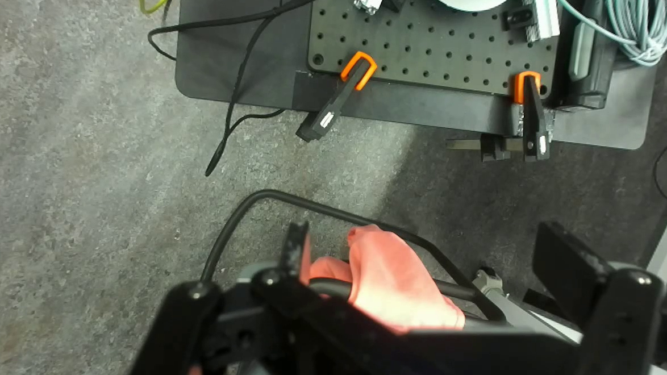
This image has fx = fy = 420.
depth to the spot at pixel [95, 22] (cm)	112.7
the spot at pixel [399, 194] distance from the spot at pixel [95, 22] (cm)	98.4
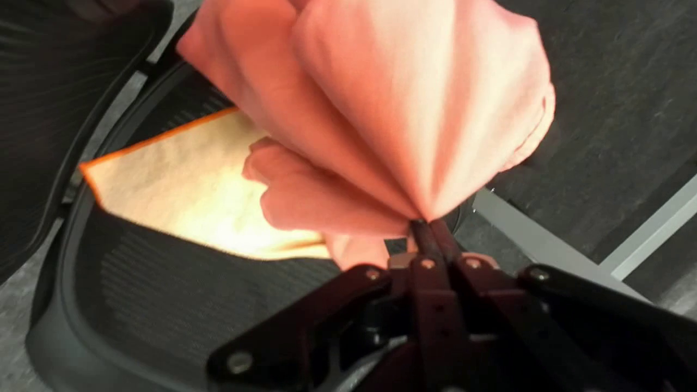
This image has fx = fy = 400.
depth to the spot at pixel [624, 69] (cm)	97.8
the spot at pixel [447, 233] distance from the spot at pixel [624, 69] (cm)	109.2
